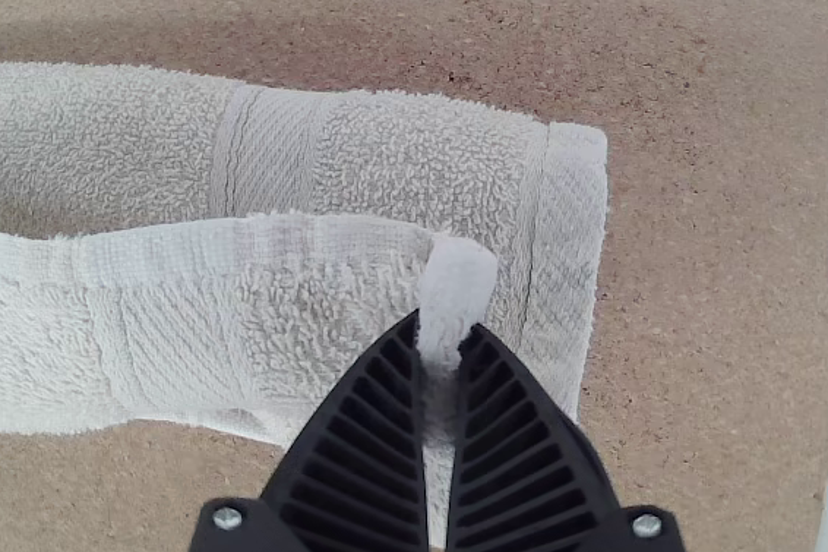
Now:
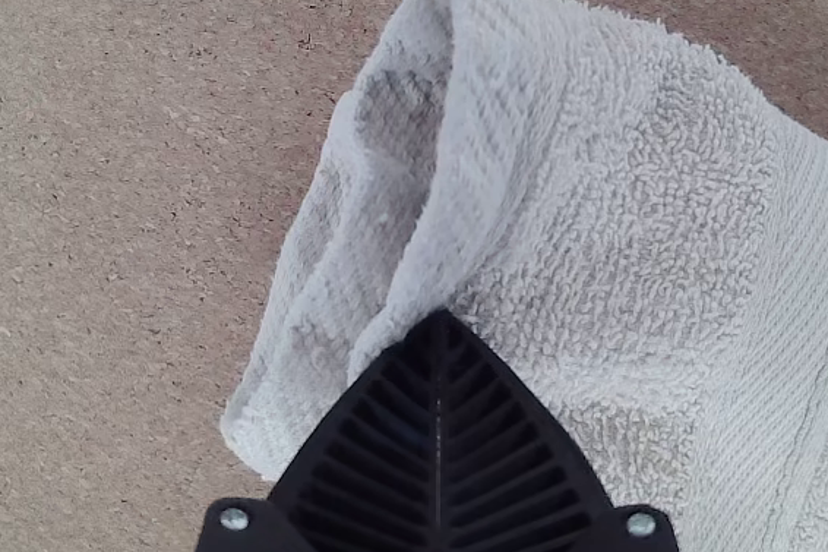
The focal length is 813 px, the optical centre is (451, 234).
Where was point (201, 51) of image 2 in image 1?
out of view
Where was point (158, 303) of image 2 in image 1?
out of view
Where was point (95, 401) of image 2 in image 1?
out of view
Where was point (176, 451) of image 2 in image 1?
out of view
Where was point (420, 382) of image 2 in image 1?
moved
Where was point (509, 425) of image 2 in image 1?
on the gripper
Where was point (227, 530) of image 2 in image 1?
on the gripper
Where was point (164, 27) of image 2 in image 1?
out of view
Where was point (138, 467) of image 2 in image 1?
out of view
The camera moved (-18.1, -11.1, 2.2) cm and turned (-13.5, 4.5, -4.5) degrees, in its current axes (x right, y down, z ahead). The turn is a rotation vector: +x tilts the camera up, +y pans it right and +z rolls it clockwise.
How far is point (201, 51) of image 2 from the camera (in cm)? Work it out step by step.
In image 1: out of view, so can't triangulate
Depth by eye ≈ 15.5 cm
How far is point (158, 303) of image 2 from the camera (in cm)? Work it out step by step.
In image 1: out of view, so can't triangulate
Depth by eye ≈ 15.4 cm
